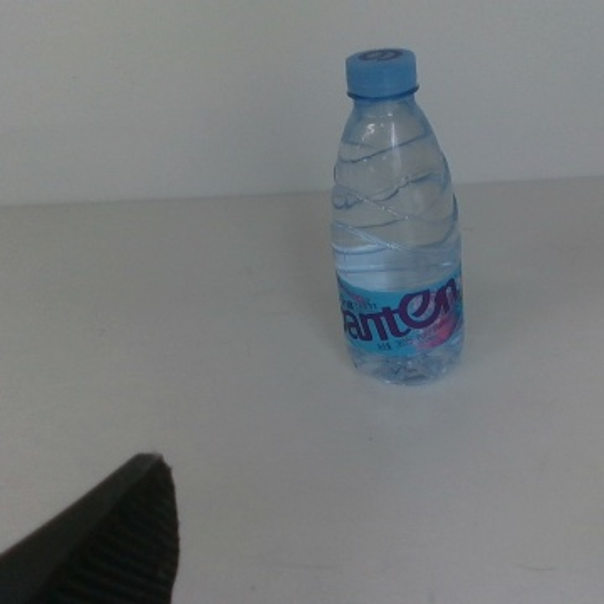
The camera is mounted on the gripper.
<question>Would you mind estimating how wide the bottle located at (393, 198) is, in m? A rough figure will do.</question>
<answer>Just about 0.06 metres.</answer>
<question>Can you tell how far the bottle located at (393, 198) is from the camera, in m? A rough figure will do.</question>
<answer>That's 0.35 metres.</answer>
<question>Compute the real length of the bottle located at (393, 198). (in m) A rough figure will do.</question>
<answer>Looks like 0.17 metres.</answer>
